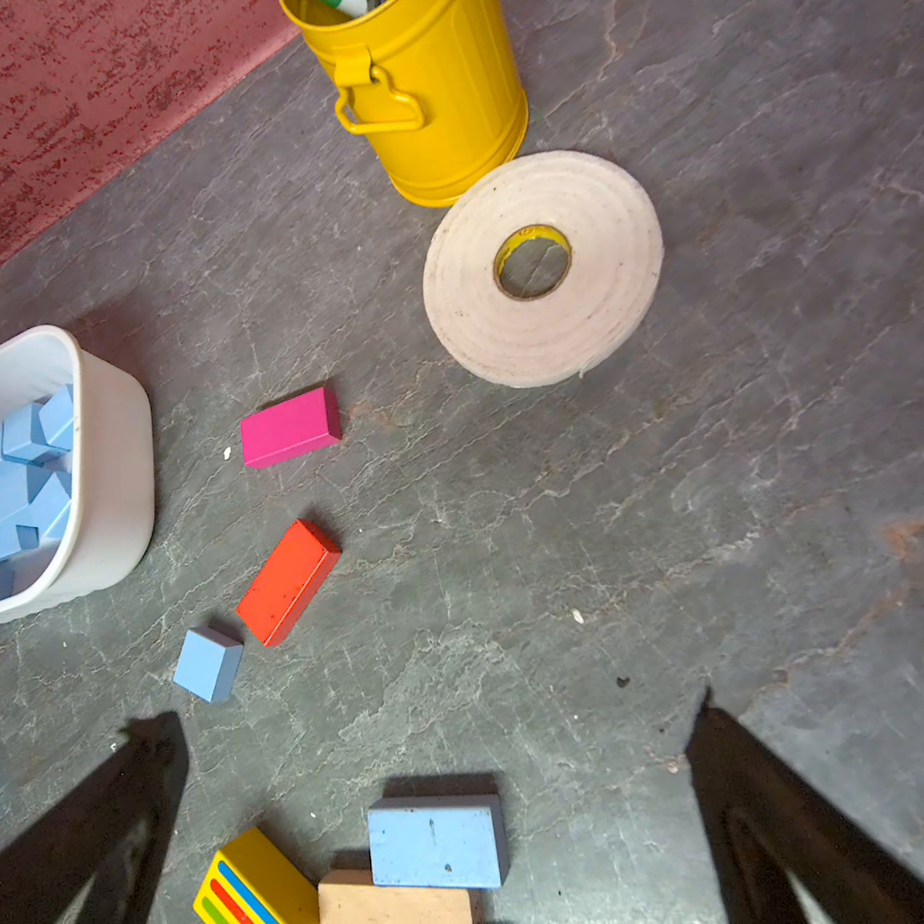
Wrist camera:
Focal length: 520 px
Input: Drawing a vertical line through the blue brick at pixel (436,840), how many of the lone blue cube at pixel (208,664) and the blue brick at pixel (436,840) lie strictly to its left in the picture: none or one?
Output: One.
Input: Hooking the lone blue cube at pixel (208,664) and towing it leftward across the picture would take it which way, toward the centre or away from the centre?
Output: Away from the centre.
Input: If this photo were mirrored left-to-right, would the red brick at pixel (289,583) appear on the right or left of the blue brick at pixel (436,840)?
Output: Right.
Input: After spinning the image a full circle, would the red brick at pixel (289,583) lie left or right of centre?
Output: Left.
Input: Counting pixel rows from the top of the image, which of the red brick at pixel (289,583) or the blue brick at pixel (436,840) has the higher row index?
Output: The blue brick.
